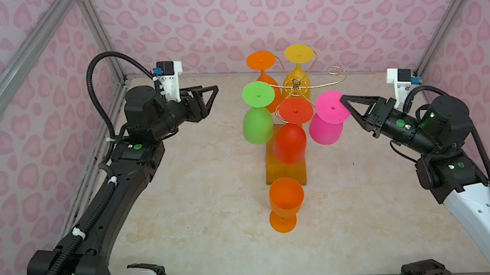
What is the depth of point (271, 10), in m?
1.057
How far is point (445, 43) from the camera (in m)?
1.111
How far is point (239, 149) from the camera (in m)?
1.015
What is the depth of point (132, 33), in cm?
110.5
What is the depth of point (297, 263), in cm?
80.4
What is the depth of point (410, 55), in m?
1.209
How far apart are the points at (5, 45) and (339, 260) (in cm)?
95.9
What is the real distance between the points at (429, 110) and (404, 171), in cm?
50.2
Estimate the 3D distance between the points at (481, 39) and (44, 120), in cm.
128.4
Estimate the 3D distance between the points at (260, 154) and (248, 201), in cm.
15.5
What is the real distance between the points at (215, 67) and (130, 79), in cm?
33.7
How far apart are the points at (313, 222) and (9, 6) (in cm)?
92.9
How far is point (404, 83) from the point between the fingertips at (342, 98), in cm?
12.4
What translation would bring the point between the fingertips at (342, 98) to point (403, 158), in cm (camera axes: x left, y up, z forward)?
-10.1, -11.8, -6.4
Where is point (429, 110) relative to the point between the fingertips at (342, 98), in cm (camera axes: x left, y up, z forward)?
-11.3, -2.2, -13.6
